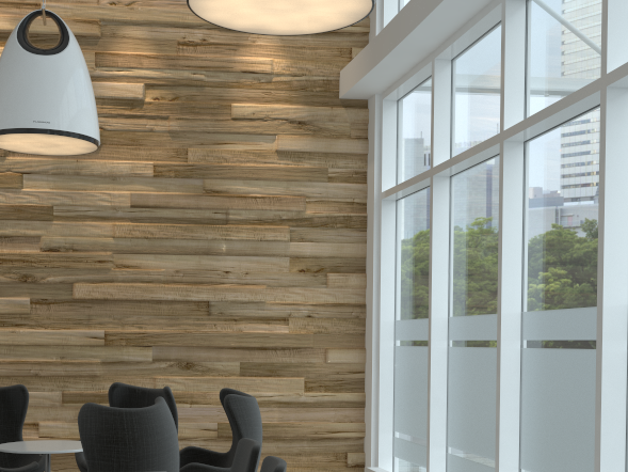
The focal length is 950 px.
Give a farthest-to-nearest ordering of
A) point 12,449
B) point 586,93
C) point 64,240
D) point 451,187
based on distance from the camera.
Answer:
point 64,240, point 451,187, point 12,449, point 586,93

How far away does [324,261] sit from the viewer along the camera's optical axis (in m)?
10.7

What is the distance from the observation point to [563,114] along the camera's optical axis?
6.68 metres

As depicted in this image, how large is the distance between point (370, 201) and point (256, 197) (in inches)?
50.1

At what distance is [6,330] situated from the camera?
1017cm

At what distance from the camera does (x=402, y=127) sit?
1049cm

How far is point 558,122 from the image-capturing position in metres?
6.89

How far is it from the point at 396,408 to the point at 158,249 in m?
3.15

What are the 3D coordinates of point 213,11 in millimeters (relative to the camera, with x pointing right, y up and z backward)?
(-471, 1040, -4598)

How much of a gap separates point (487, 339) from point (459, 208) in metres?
1.39

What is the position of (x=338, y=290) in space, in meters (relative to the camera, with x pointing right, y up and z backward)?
(0.28, -0.62, -10.70)

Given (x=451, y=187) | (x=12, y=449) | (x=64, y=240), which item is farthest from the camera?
(x=64, y=240)

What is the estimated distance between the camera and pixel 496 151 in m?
7.90

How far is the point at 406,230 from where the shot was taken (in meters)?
10.2

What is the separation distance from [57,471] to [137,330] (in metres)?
1.77

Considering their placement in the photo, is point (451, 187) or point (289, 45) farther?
point (289, 45)

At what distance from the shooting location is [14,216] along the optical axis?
10304mm

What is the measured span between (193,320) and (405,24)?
3.90 meters

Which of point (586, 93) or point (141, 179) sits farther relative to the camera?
point (141, 179)

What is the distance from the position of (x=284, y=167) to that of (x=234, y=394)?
392 centimetres

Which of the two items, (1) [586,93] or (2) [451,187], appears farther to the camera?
(2) [451,187]

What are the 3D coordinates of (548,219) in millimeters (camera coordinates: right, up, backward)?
(1718, 114, -7030)

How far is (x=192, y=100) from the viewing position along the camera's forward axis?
10722mm
